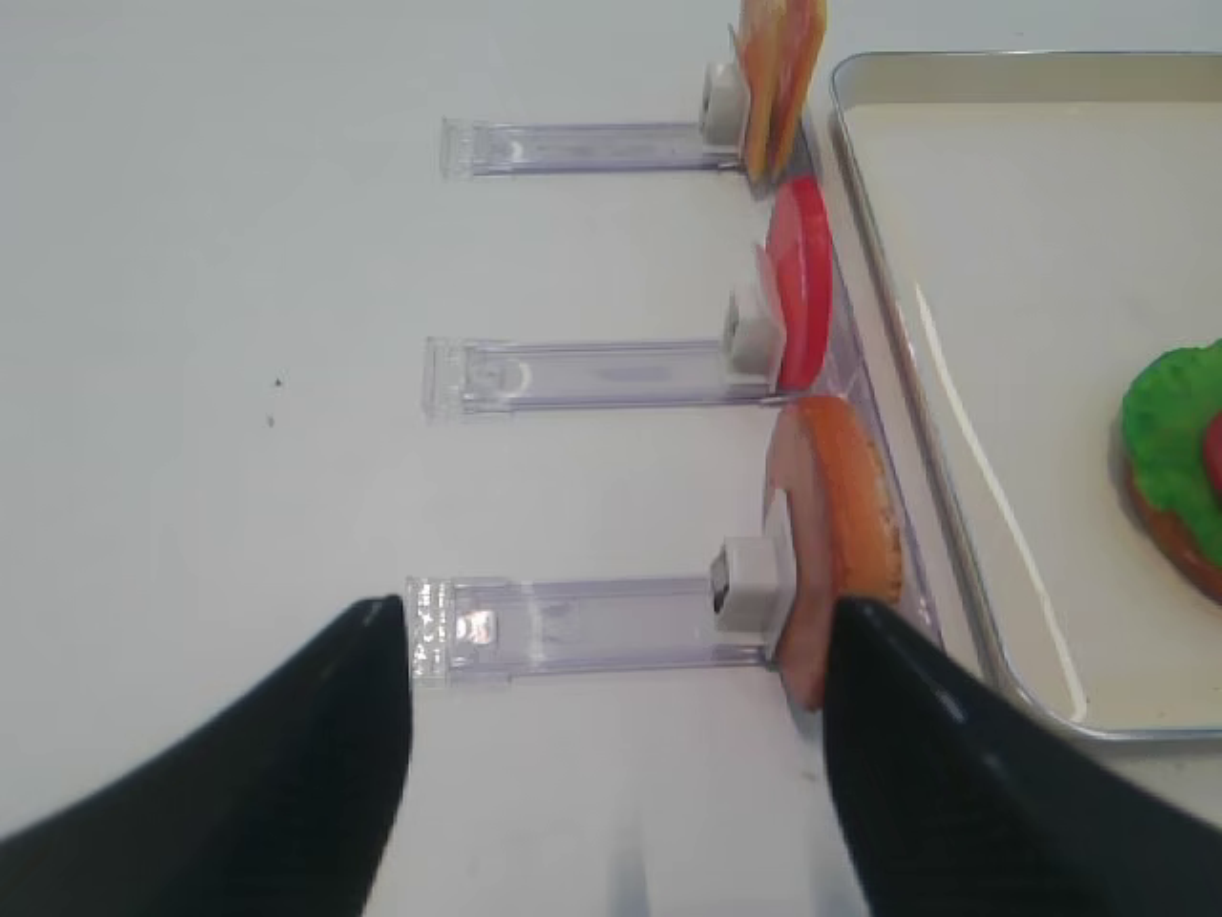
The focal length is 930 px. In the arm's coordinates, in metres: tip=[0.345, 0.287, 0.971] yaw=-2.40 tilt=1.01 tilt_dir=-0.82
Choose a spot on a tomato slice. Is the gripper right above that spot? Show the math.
Tomato slice: at (799, 237)
Going straight down, the gripper lands at: (624, 905)
Offset right in the image ≈ 0.067 m
Offset up in the image ≈ 0.207 m
Image right, in the arm's axes = (cos(yaw), sin(yaw)) = (cos(-2.40), sin(-2.40)) = (-0.737, -0.675)
Image up, in the arm's axes = (-sin(yaw), cos(yaw)) = (0.675, -0.737)
Move = offset right × image right + offset up × image up = 0.067 × (-0.737, -0.675) + 0.207 × (0.675, -0.737) = (0.090, -0.198) m
Goal = tip + move = (0.345, 0.287) + (0.090, -0.198) = (0.435, 0.089) m
Distance to move = √(0.090² + (-0.198)²) = 0.217 m
Lined up (within 0.02 m)? 0.217 ≥ 0.02, so no
